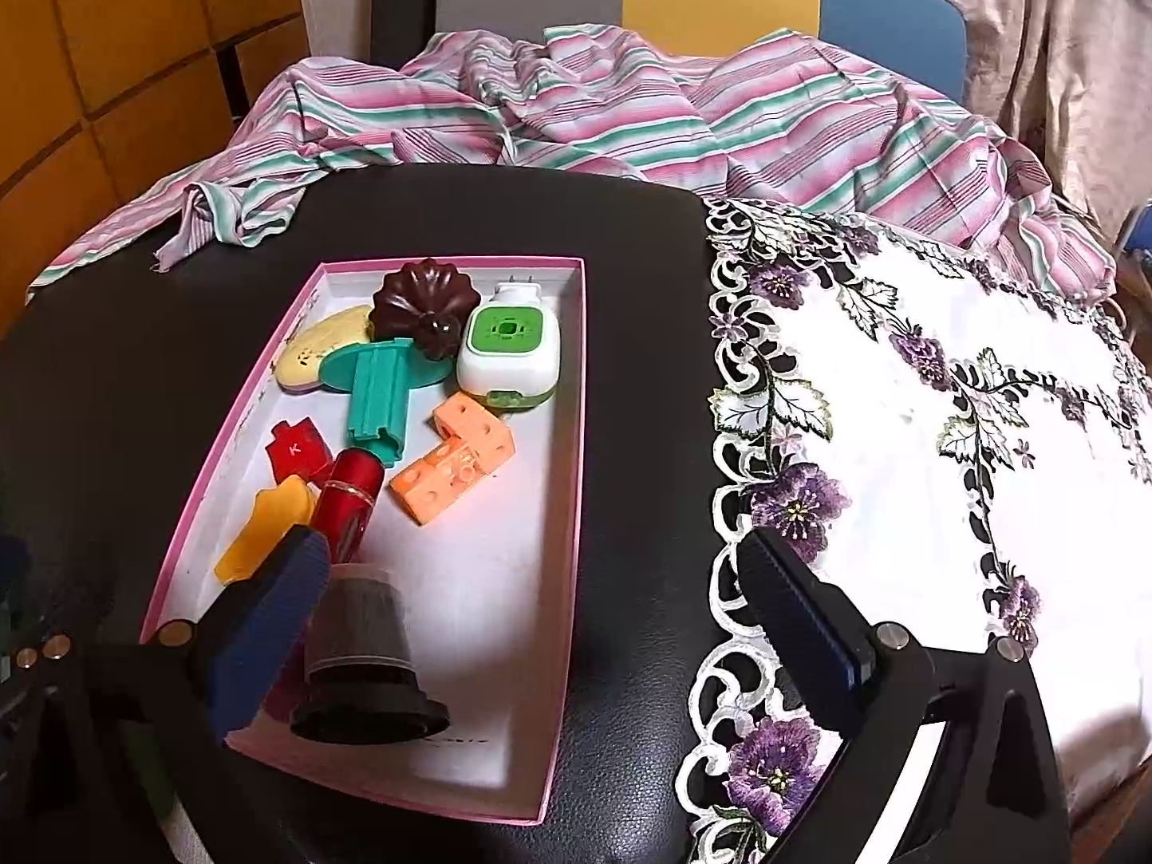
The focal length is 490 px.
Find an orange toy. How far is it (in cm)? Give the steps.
Pixel: (476, 444)
Edges: (395, 495), (494, 415)
Apparent size = sqrt((494 - 395)^2 + (495 - 415)^2) = 127 px
True size: about 6.1 cm
Distance from the camera = focal length * true size / apparent size = 490 * 6.1 / 127 = 23.5 cm
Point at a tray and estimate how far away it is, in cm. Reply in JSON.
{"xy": [485, 581], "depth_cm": 20.6}
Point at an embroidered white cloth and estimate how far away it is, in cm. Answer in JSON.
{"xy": [884, 433], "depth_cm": 24.7}
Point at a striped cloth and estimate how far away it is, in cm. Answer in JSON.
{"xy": [795, 120], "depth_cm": 55.4}
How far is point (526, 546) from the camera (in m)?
0.216
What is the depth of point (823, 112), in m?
0.526
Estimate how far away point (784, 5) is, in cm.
61.0
